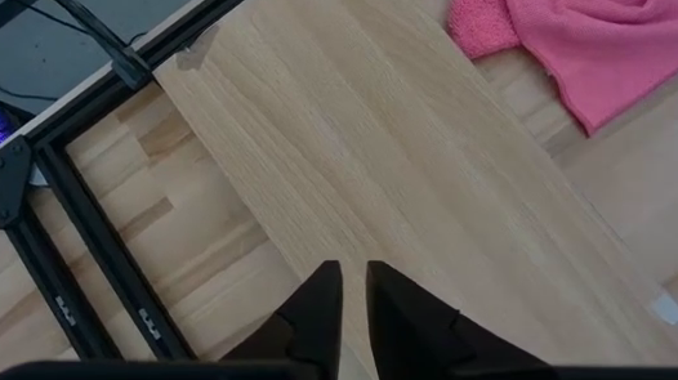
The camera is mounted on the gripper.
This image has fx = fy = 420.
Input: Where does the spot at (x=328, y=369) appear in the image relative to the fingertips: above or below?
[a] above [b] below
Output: b
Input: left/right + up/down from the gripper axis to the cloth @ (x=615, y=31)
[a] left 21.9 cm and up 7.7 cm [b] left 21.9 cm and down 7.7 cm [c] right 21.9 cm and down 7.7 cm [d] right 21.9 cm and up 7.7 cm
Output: d
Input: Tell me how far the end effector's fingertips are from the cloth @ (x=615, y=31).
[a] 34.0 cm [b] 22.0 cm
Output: a
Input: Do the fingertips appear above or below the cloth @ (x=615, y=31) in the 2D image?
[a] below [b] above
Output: a
